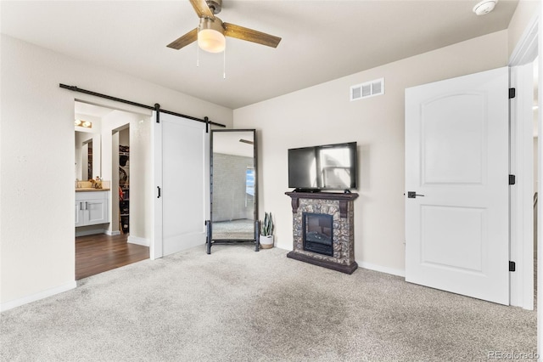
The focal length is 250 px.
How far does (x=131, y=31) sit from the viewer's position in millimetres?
2293

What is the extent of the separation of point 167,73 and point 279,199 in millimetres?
2405

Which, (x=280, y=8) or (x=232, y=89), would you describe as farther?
(x=232, y=89)

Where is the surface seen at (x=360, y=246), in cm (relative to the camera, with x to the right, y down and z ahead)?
(114, 84, 325)

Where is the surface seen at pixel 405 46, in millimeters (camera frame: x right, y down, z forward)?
(1398, -1398, 2615)

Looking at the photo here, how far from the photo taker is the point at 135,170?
4699 millimetres

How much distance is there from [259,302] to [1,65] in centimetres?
320

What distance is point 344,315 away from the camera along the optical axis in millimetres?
2080

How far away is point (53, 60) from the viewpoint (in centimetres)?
262

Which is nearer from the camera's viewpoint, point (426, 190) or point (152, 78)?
point (426, 190)

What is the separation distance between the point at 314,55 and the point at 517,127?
6.52 feet

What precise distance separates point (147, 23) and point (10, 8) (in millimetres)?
999

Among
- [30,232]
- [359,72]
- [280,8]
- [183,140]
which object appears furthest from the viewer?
[183,140]

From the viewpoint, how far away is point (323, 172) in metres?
3.37

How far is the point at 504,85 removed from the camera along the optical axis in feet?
7.25

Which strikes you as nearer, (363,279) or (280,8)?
(280,8)

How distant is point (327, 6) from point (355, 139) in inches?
65.6

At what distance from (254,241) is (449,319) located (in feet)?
8.80

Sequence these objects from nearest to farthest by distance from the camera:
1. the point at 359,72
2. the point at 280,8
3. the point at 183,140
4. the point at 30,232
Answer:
the point at 280,8 < the point at 30,232 < the point at 359,72 < the point at 183,140

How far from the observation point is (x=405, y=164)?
272cm

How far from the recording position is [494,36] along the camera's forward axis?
94.3 inches

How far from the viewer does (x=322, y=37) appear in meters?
2.44

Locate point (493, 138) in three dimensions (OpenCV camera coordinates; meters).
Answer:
(1.99, -0.38, 2.26)
